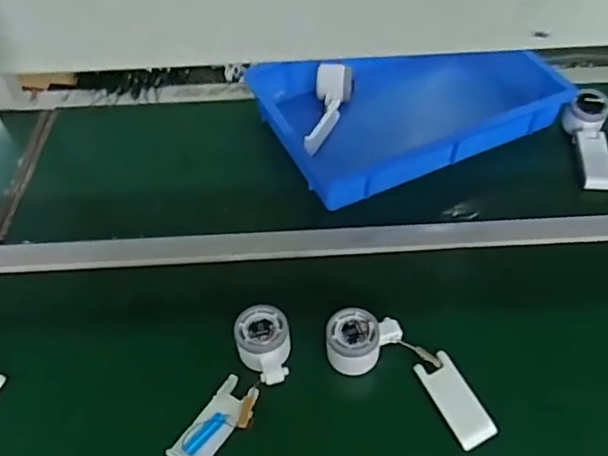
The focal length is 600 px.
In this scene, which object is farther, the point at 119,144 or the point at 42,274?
the point at 119,144

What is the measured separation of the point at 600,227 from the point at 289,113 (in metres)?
0.470

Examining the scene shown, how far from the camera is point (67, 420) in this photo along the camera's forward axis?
29.90 inches

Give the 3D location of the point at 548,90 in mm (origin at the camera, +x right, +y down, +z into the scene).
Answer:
(371, -209, 899)

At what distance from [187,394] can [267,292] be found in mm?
171

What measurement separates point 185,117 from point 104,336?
0.354 meters

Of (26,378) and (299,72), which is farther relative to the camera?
(299,72)

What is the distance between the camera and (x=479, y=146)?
86.0 centimetres

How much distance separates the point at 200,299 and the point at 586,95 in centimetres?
62.9

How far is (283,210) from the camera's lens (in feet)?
2.961

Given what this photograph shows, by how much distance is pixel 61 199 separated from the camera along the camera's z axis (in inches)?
33.57

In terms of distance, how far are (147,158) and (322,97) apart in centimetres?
28.3

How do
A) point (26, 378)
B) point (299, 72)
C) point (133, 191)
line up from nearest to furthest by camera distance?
point (26, 378) < point (133, 191) < point (299, 72)

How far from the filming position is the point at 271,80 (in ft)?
3.140

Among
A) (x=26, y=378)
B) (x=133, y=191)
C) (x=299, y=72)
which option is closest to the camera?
(x=26, y=378)

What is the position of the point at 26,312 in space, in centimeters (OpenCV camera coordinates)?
(-34.0, 10.4, 75.3)

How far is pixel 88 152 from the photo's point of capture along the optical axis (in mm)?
868

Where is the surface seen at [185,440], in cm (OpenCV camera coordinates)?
(-12.0, 21.5, 61.3)

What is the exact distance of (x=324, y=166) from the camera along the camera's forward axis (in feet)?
2.773

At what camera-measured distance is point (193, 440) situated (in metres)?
0.615

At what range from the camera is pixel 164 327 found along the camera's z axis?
31.86 inches

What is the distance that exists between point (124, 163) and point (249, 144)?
188 mm

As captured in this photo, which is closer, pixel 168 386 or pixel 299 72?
pixel 168 386
